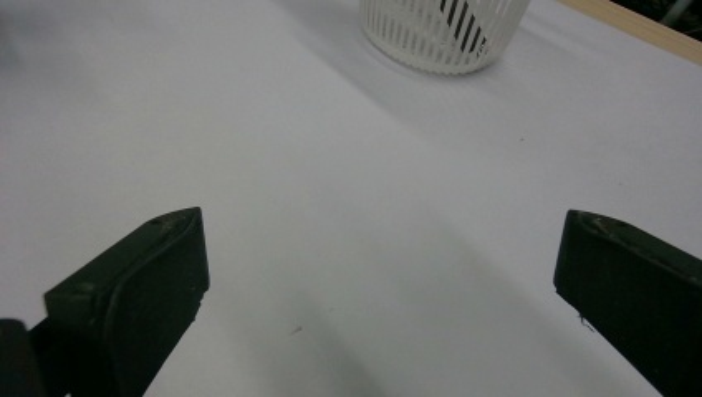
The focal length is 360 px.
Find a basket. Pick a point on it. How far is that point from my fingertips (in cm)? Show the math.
Where the fingertips would meet: at (378, 219), depth ≈ 11.2 cm
Basket: at (442, 28), depth ≈ 24.2 cm
Forward = object depth - fingertip depth = 24.2 - 11.2 = 13.0 cm
Right of the fingertips ≈ 5.4 cm
Down from the fingertips ≈ -12.1 cm
Distance = √(forward² + right² + down²) = √(13.0² + 5.4² + (-12.1)²) = 18.6 cm
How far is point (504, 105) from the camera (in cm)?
26.5
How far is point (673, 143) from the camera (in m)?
0.249
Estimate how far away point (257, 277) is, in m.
0.184
